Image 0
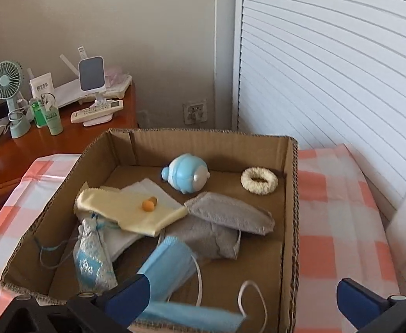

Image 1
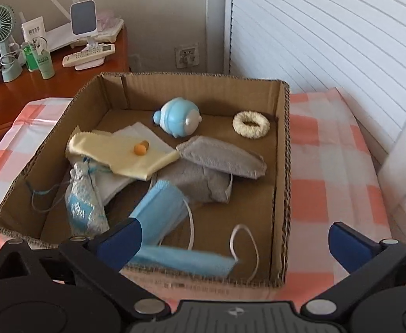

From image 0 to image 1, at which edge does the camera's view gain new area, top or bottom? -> Bottom.
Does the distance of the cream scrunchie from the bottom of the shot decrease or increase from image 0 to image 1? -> Increase.
